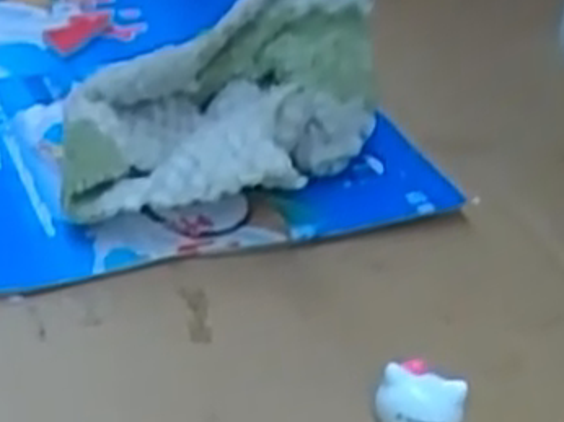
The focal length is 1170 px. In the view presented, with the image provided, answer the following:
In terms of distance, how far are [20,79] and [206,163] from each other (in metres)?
0.137

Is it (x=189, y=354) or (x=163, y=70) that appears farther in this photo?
(x=163, y=70)

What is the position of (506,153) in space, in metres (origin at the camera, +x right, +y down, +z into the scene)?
(0.094, -0.024, 0.509)

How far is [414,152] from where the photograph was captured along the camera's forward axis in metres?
0.478

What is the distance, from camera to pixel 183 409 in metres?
0.359

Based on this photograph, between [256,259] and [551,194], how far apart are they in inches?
5.28

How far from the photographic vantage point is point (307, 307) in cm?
40.5

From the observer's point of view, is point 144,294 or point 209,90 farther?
point 209,90

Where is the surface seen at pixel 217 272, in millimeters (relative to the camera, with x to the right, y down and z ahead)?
(-23, 22, 415)

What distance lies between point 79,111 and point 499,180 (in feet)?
0.569

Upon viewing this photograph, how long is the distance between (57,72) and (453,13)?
0.715 feet

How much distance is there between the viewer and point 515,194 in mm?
479

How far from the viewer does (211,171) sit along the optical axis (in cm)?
40.8

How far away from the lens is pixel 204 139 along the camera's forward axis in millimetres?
415

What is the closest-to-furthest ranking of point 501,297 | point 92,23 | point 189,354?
point 189,354, point 501,297, point 92,23

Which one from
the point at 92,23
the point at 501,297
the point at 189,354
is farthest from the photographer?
the point at 92,23

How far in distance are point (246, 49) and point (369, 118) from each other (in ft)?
0.178

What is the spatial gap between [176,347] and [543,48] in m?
0.291

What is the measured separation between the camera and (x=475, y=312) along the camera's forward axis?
41.5 centimetres

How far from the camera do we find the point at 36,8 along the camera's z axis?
1.841 feet

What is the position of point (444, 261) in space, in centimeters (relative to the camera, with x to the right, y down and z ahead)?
(5.9, 1.9, 43.5)

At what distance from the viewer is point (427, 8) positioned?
0.618 metres
